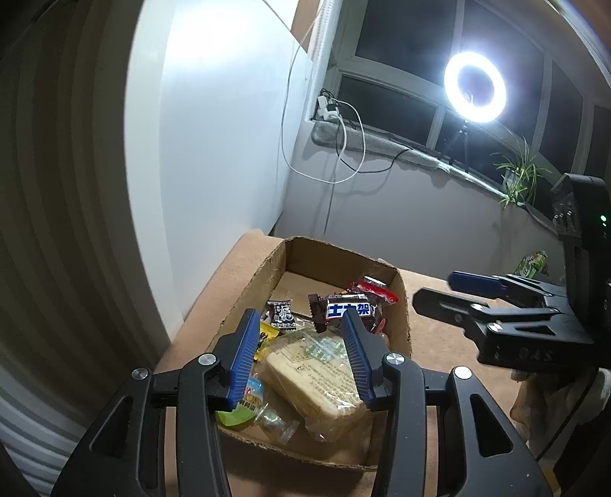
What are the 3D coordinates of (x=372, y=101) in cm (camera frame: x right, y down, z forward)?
(43.3, -93.3, 118.1)

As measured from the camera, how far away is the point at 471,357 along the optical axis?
10.47 inches

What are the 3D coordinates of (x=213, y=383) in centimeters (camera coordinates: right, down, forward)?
(-3.0, 4.5, 6.8)

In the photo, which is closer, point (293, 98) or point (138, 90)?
point (138, 90)

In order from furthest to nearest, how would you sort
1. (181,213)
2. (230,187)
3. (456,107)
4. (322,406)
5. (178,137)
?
(456,107)
(230,187)
(181,213)
(178,137)
(322,406)

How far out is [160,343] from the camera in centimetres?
21.9

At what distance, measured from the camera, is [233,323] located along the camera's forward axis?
202 millimetres

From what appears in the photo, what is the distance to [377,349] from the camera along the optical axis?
0.082 meters

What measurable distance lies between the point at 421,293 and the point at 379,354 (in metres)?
0.075

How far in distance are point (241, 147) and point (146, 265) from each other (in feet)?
0.728

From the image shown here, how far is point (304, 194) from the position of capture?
78.9 cm

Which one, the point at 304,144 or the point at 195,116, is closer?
the point at 195,116

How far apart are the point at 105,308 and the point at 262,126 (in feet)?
1.207

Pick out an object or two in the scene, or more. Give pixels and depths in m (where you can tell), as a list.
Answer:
- red packet (375, 287): 0.270 m
- plant (521, 172)
- green packet (533, 263)
- bright ring light (474, 87)
- small black-and-white candy (281, 314): 0.270 m
- wrapped biscuit pack (317, 378): 0.154 m

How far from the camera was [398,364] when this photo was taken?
0.070m

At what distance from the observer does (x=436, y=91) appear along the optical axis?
1.015 metres

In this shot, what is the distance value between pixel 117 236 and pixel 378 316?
0.259 m

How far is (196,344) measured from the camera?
22.8 centimetres
